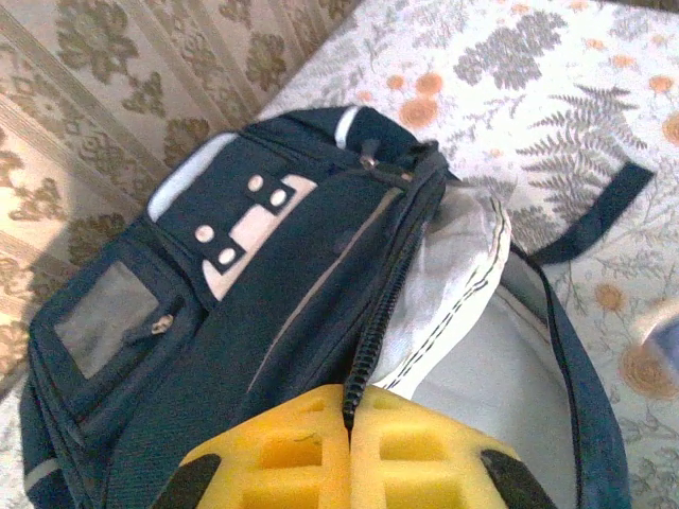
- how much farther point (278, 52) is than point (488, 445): 44 cm
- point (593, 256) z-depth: 33 cm
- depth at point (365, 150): 34 cm
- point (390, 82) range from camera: 46 cm
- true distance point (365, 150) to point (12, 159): 30 cm
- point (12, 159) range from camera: 34 cm
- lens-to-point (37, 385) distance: 34 cm
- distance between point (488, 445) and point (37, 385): 40 cm
